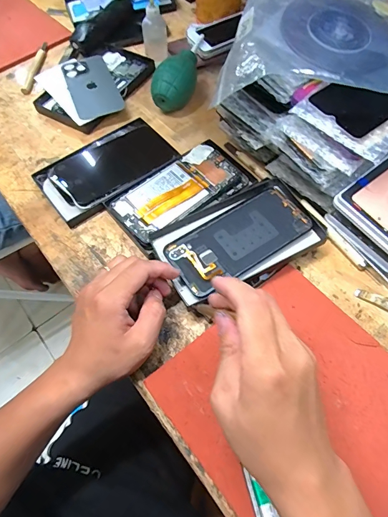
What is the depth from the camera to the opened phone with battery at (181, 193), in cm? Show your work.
Edge pixels: (122, 226), (234, 159)
True span across the line of sight ≈ 16.3 cm
Span in the image = √((234 - 122)² + (226 - 159)²) = 131 px
Focal length ≈ 350 px
Distance = focal length · true span / span in the image = 350 · 16.3 / 131 = 43.5 cm
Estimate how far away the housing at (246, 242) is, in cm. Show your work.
Edge pixels: (181, 277), (297, 206)
True span across the line of sight ≈ 15.2 cm
Span in the image = √((297 - 181)² + (277 - 206)²) = 136 px
Distance = focal length · true span / span in the image = 350 · 15.2 / 136 = 39.1 cm
